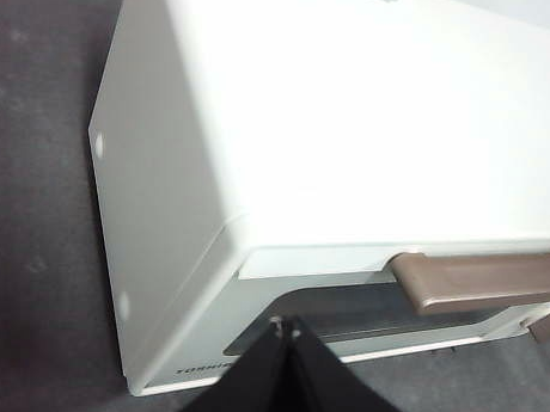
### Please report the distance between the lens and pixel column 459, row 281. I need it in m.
About 0.243 metres

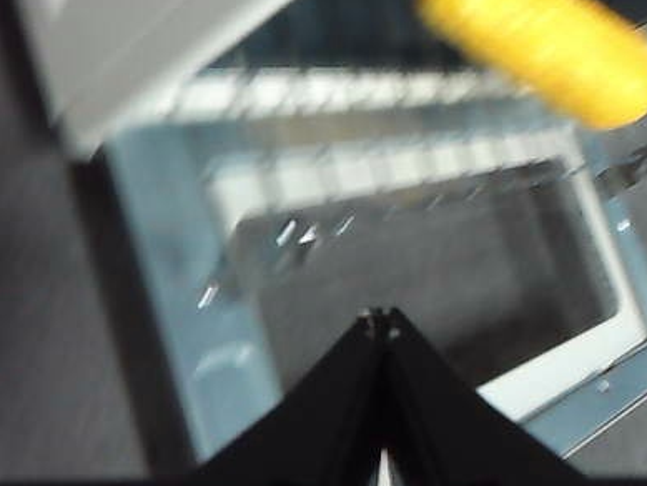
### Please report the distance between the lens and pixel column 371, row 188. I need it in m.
About 0.342 metres

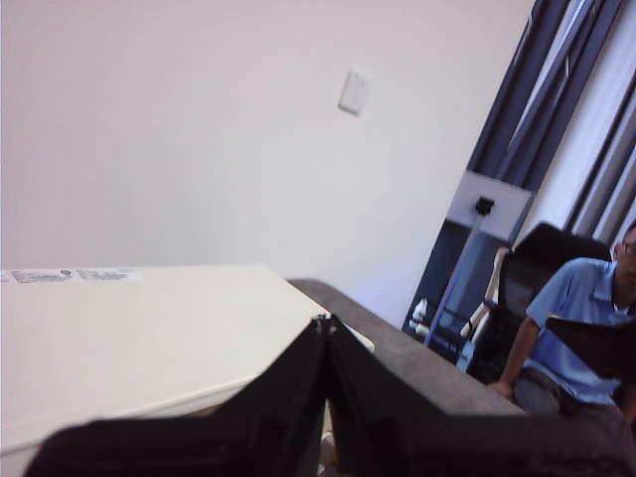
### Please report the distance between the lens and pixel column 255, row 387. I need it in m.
About 0.088 metres

